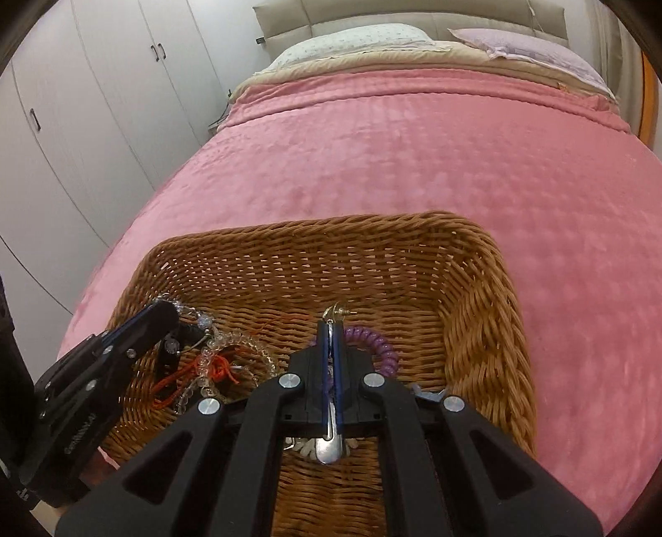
closer one? the spot at x=335, y=127 / the spot at x=477, y=151
Answer in a sentence. Answer: Between the spot at x=335, y=127 and the spot at x=477, y=151, the one closer to the camera is the spot at x=477, y=151.
Which is nearer to the camera, would you say: the spot at x=133, y=178 or the spot at x=181, y=142? Answer in a sentence. Answer: Depth-wise, of the spot at x=133, y=178 and the spot at x=181, y=142, the nearer is the spot at x=133, y=178.
Let me know the depth of the spot at x=360, y=100. Give it in cm. No need to be exact. Answer in a sentence. Answer: The range from the camera to the spot at x=360, y=100 is 57 cm.
Measure the spot at x=181, y=142 to the spot at x=477, y=151, straight line. Give it in cm. No need to be exact. Answer in a sentence. Answer: The estimated distance from the spot at x=477, y=151 to the spot at x=181, y=142 is 151 cm.
Estimate the true distance between the spot at x=133, y=178 and the spot at x=188, y=93. Give it in cm. No need to be exact. Answer in a sentence. Answer: Taking depth into account, the spot at x=133, y=178 and the spot at x=188, y=93 are 69 cm apart.
How far does the camera sit from the spot at x=188, y=93 in cm? No need to be exact. Answer in a sentence. Answer: Judging by eye, the spot at x=188, y=93 is 113 cm from the camera.
What's the depth to the spot at x=149, y=343 in cm? No need to be exact. Answer in a sentence. Answer: The distance from the camera to the spot at x=149, y=343 is 11 cm.
